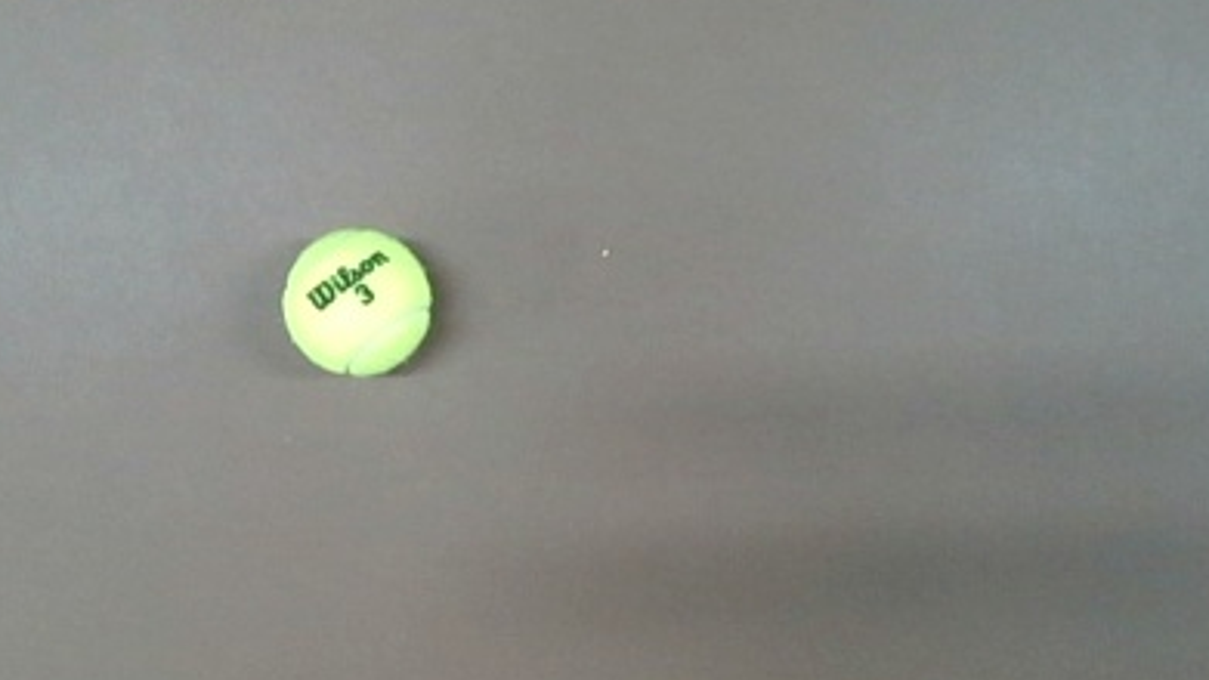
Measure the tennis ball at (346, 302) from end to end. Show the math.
True size ~ 6.8 cm
Opposite edges: (282, 302), (431, 302)
Apparent size = 431 - 282 = 149 px
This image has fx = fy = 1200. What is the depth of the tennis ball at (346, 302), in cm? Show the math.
Depth = focal length * true size / apparent size = 1200 * 6.8 / 149 = 54.8 cm
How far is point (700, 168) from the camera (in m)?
0.589
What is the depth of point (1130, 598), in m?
0.608
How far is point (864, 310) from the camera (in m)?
0.595
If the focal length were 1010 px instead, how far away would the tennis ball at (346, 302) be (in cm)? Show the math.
Depth = focal length * true size / apparent size = 1010 * 6.8 / 149 = 46.1 cm
